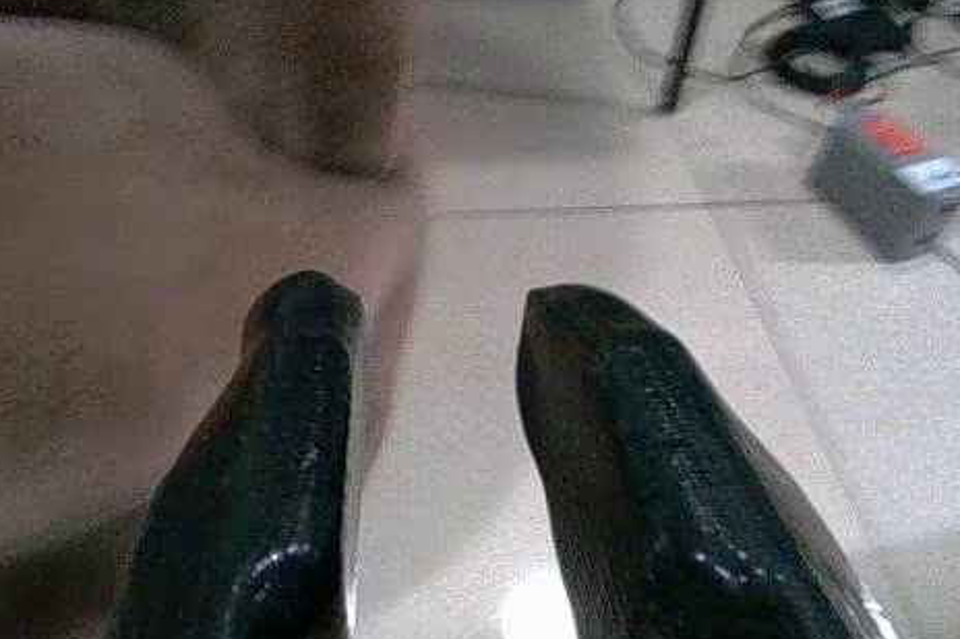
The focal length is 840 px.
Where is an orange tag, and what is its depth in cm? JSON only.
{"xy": [884, 131], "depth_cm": 101.3}
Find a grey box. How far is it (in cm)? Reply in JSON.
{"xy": [888, 183], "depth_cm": 98.5}
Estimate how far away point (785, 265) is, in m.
1.016
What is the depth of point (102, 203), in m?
0.558
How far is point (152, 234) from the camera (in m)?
0.545
